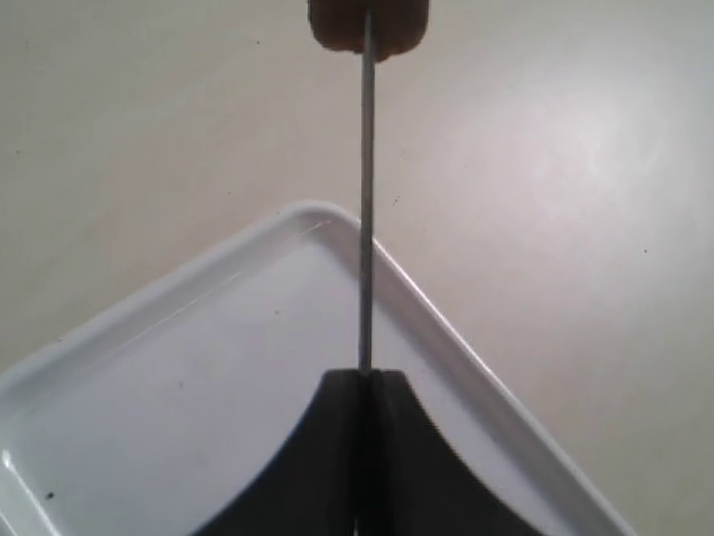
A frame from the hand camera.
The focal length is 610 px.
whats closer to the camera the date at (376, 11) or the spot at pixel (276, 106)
It's the date at (376, 11).
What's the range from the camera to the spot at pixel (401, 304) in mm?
It's roughly 303 millimetres from the lens.
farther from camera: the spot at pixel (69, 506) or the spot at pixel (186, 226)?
The spot at pixel (186, 226) lies farther out.
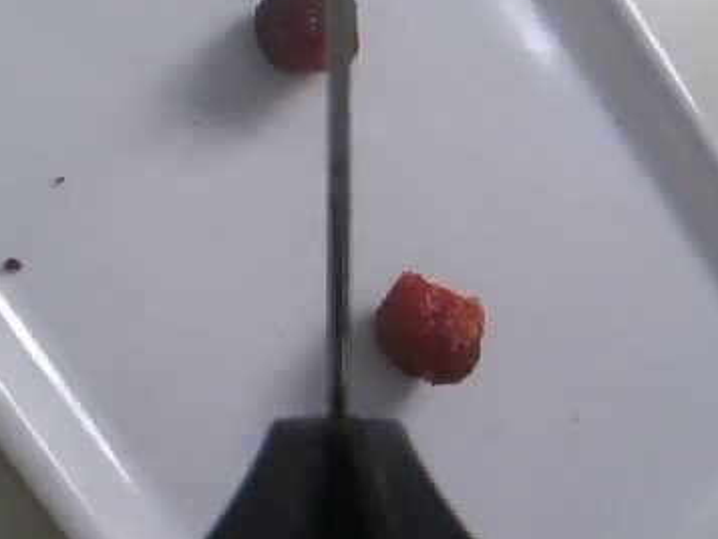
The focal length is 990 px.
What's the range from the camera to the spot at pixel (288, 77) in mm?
It's roughly 235 millimetres from the lens.
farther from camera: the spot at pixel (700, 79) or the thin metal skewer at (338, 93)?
The spot at pixel (700, 79) lies farther out.
